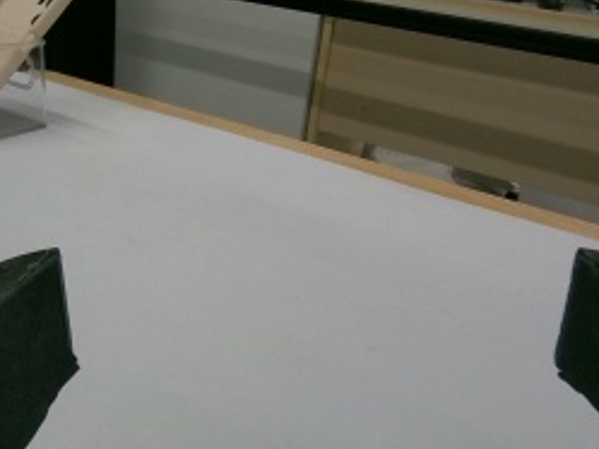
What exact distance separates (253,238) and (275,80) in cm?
131.9

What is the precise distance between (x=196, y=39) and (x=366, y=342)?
1569 mm

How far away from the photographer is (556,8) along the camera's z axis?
1306 mm

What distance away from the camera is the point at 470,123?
55.64 inches

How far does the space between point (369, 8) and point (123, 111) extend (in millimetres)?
745

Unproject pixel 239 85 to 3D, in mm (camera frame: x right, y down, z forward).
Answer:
(-189, -434, 1630)

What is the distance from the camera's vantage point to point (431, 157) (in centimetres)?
149.7

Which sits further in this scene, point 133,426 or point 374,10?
point 374,10

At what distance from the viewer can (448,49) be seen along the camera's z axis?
53.38 inches

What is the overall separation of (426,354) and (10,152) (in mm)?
339

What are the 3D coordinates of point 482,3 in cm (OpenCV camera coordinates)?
(43.9, -53.4, 129.7)

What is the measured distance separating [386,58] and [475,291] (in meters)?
1.24

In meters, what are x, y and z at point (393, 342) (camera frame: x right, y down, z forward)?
(0.045, 0.057, 0.255)

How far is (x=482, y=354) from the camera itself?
0.842 feet

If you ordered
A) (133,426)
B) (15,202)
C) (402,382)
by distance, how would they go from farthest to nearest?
(15,202), (402,382), (133,426)

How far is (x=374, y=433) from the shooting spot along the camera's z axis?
0.661ft

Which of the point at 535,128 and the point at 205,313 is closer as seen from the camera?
the point at 205,313

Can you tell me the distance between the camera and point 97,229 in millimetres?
308

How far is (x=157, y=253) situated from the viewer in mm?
294

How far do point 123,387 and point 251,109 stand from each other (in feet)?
4.93

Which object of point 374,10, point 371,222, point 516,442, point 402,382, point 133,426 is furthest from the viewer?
point 374,10

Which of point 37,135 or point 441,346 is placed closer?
point 441,346

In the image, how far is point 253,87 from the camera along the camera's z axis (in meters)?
1.61
